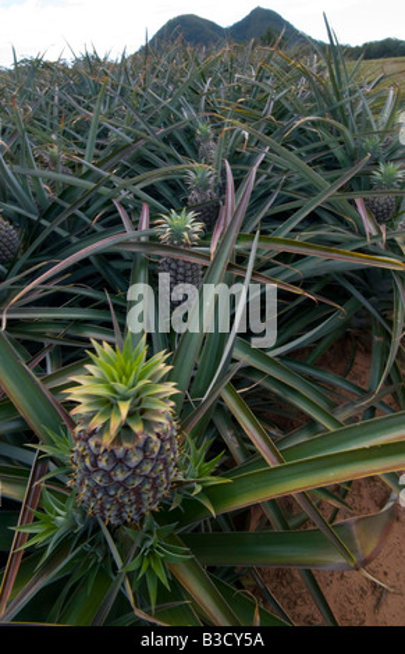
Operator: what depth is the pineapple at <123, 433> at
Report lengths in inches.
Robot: Approximately 28.4 in.
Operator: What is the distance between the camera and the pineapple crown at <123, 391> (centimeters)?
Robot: Approximately 70.2 cm.
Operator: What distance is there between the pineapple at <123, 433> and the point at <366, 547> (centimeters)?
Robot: Approximately 36.1 cm.
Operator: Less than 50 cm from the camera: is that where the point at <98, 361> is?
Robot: No.
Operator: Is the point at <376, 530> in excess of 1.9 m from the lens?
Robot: No.
